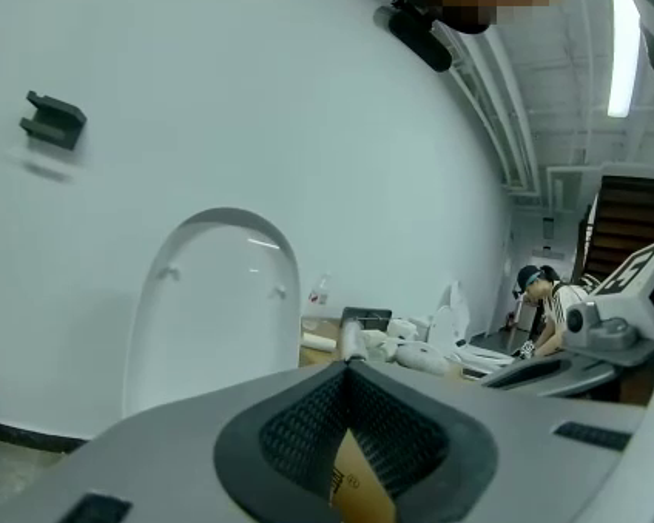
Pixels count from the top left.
the surface at (361, 278) depth value - 107.2 centimeters
range to the surface at (204, 324) - 46.9 centimeters
the surface at (523, 247) depth value - 317.5 centimeters
point-to-point distance the surface at (412, 85)–the surface at (229, 50) - 106.0 centimeters
greater camera distance (the surface at (471, 313), the surface at (412, 85)) - The surface at (471, 313)
which farther the surface at (229, 50) or the surface at (469, 173) - The surface at (469, 173)
